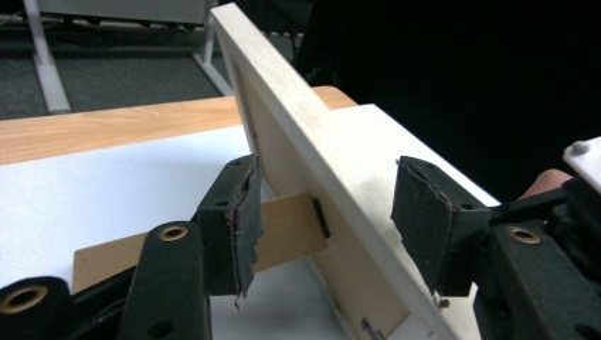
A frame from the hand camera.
I want the one farther from the camera, the spot at x=233, y=221 or the spot at x=569, y=224.
Answer: the spot at x=569, y=224
I need to know: is the brown easel stand located at x=284, y=230 nearer the camera than the spot at x=95, y=173 is?
Answer: yes
Not the pixel distance, the real one: how far is the spot at x=584, y=241 from the brown easel stand located at x=284, y=230, in inches?
Answer: roughly 7 in
The spot at x=448, y=29 or the spot at x=584, y=241, farther from camera?
Answer: the spot at x=448, y=29
